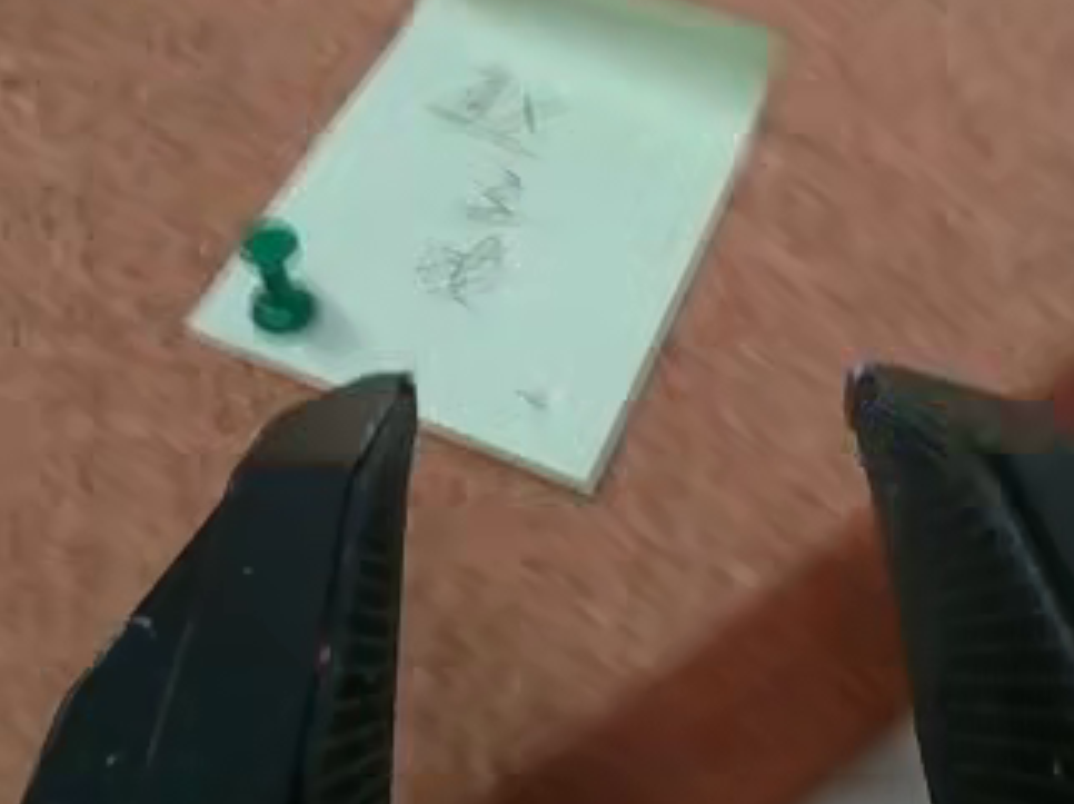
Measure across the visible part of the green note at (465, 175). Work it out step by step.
True size ≈ 5.0 cm
Opposite edges: (338, 119), (689, 275)
Apparent size = √((689 − 338)² + (275 − 119)²) = 384 px
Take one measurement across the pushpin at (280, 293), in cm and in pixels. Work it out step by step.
True size ≈ 1.3 cm
Opposite edges: (268, 223), (287, 331)
Apparent size = √((287 − 268)² + (331 − 223)²) = 110 px
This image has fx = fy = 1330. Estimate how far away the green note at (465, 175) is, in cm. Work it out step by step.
Distance = focal length × true size ÷ apparent size = 1330 × 5.0 ÷ 384 = 17.3 cm
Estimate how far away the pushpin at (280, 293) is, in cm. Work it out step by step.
Distance = focal length × true size ÷ apparent size = 1330 × 1.3 ÷ 110 = 15.7 cm
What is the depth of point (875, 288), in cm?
16.5
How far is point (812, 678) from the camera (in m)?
0.13
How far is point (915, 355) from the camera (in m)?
0.16
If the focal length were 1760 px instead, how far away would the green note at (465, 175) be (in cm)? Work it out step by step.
Distance = focal length × true size ÷ apparent size = 1760 × 5.0 ÷ 384 = 22.9 cm
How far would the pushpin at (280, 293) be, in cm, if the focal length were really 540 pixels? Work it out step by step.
Distance = focal length × true size ÷ apparent size = 540 × 1.3 ÷ 110 = 6.4 cm
